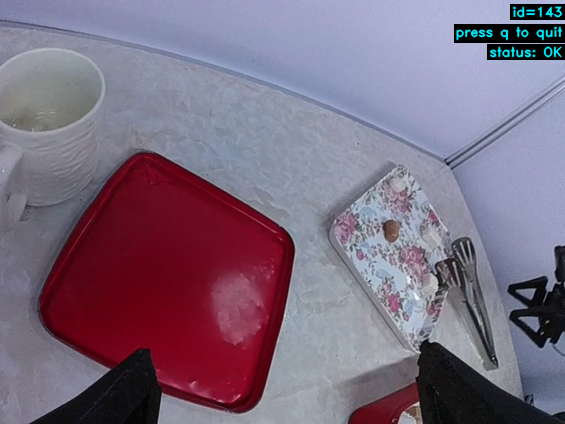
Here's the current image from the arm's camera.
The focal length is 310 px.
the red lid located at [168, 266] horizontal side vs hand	Left.
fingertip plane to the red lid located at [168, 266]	0.14 metres.
